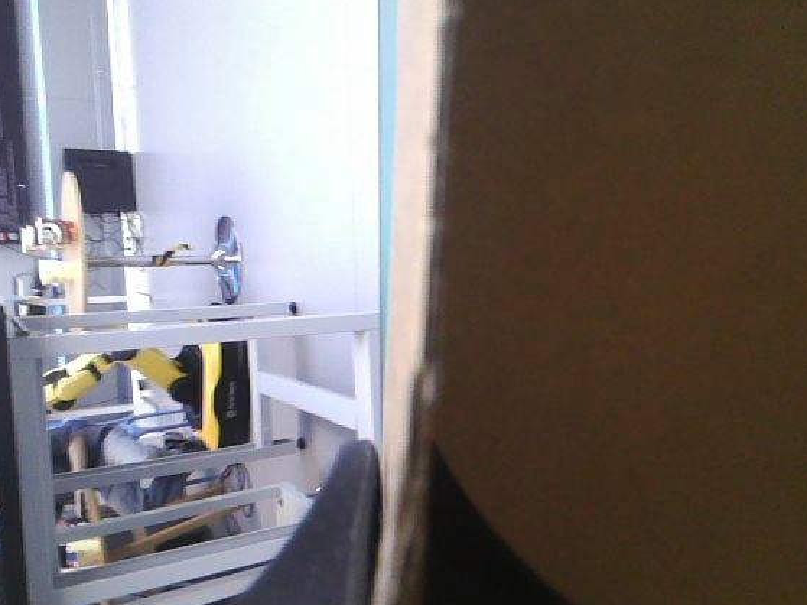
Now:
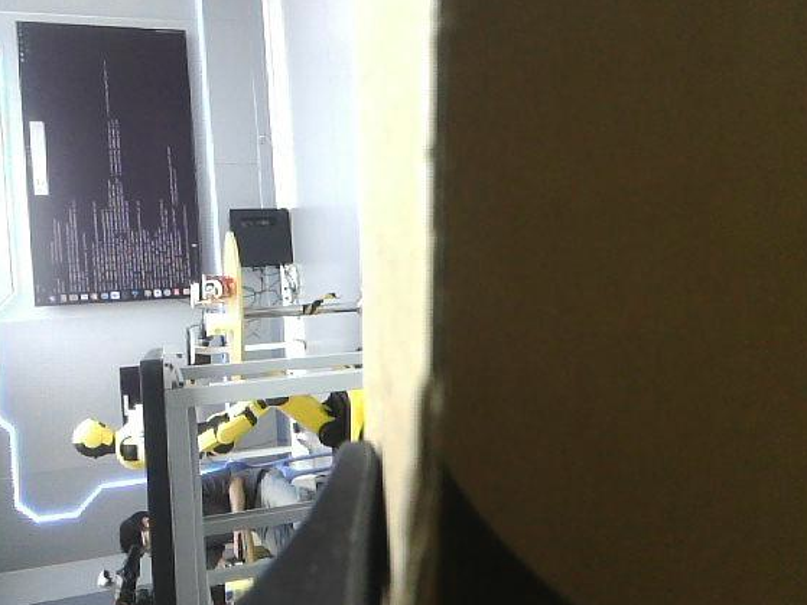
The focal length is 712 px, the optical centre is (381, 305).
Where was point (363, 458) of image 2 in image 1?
on the gripper
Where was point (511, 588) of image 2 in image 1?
on the gripper
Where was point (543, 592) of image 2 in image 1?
on the gripper
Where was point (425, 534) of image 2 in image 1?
on the gripper
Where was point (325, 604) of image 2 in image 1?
on the gripper
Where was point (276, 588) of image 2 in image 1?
on the gripper
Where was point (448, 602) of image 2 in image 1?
on the gripper
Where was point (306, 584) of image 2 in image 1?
on the gripper
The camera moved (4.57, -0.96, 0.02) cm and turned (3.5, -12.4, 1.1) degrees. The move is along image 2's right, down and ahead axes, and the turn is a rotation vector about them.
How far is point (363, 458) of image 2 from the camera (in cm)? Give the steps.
Match in image 1: it moves with the camera, so can't triangulate
Estimated depth: about 10.7 cm
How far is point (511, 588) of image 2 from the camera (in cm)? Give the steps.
Match in image 1: it moves with the camera, so can't triangulate
Estimated depth: about 7.4 cm
